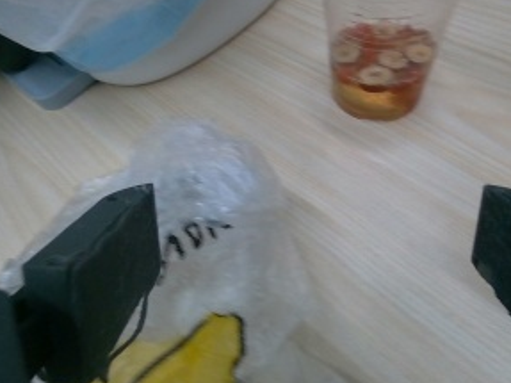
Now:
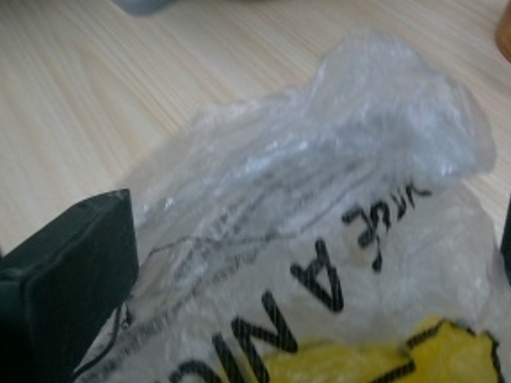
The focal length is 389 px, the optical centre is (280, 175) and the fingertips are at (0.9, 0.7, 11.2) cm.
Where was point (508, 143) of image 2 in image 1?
[337, 175]
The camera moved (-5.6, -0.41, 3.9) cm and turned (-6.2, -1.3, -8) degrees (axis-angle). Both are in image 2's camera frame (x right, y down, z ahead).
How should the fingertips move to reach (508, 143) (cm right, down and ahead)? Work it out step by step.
Match in image 1: (337, 175)
Lens distortion: small
Without the rotation = (337, 175) rotated by (6.2, 1.3, 8) degrees = (349, 141)
Shift in x = 349 - 508 = -159 px
Pixels from centre = 349 - 280 = 69 px
Depth = (focal length · move right - pixels from centre · move ahead) / shift = (389 · (-5.6) - 69 · 3.9) / (-159) = (-2178.4 - 269.1) / (-159) = -2447.5 / (-159) = 15.4 cm
Right of the camera = (x - centre x) · depth / focal length = (508 - 280) · 15.4 / 389 = 9.0 cm
Down from the camera = (y - centre y) · depth / focal length = (143 - 175) · 15.4 / 389 = -1.3 cm
Offset = (right, down, depth) - fingertips = (9.0, -1.3, 15.4) - (0.9, 0.7, 11.2) = (8.1, -2.0, 4.2) cm
Between the fingers? no
